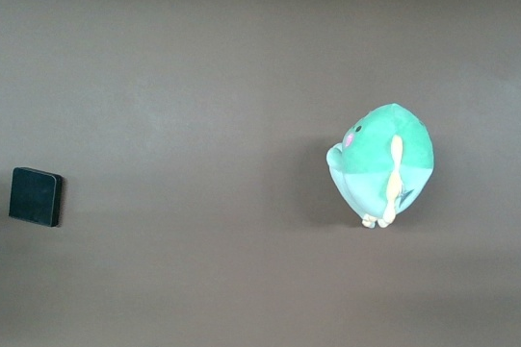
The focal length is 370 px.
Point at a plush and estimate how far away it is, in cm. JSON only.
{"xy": [381, 165], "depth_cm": 40.3}
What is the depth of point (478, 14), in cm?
53.5
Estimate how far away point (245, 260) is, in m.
0.603
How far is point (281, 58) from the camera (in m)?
0.557
